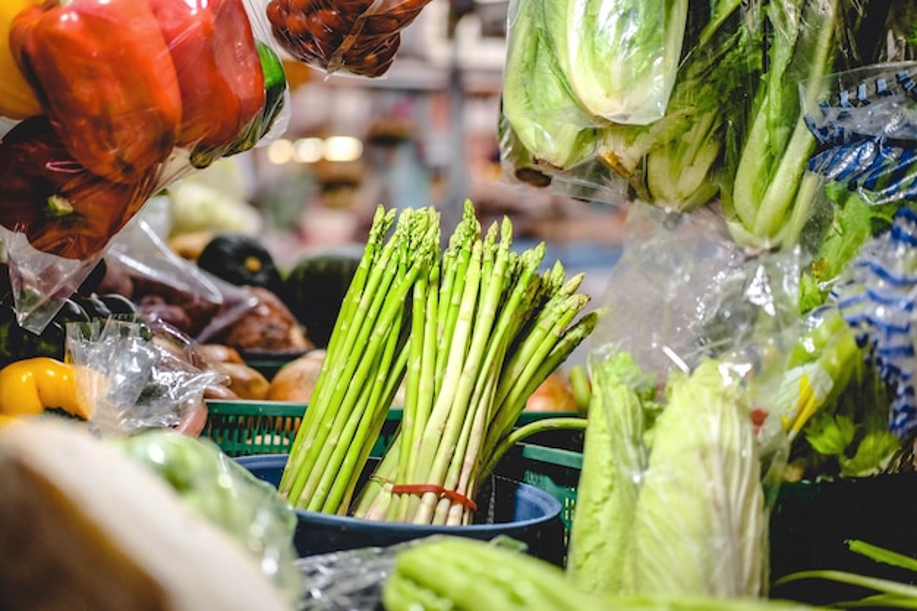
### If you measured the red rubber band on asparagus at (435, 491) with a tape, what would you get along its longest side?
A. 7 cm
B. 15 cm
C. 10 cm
A. 7 cm

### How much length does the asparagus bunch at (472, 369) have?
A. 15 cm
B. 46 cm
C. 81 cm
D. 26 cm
D. 26 cm

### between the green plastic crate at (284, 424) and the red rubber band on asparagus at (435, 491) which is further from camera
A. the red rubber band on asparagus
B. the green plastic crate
B. the green plastic crate

